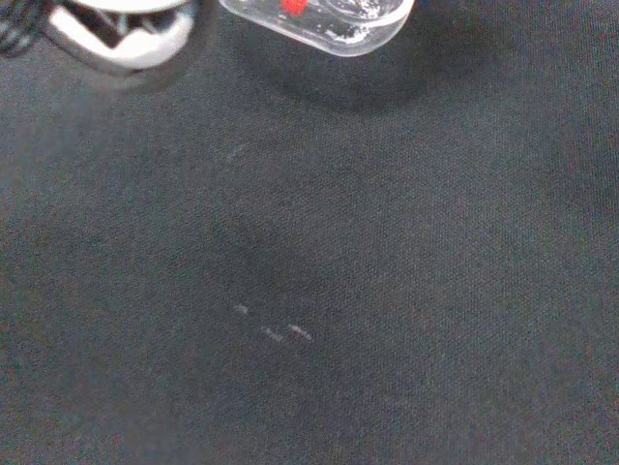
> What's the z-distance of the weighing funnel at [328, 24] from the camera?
around 16.9 cm
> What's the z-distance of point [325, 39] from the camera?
around 16.8 cm
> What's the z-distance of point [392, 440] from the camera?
around 13.2 cm
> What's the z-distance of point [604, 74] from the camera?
around 16.5 cm
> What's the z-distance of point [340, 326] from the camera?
around 14.1 cm
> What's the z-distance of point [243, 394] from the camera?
around 13.6 cm
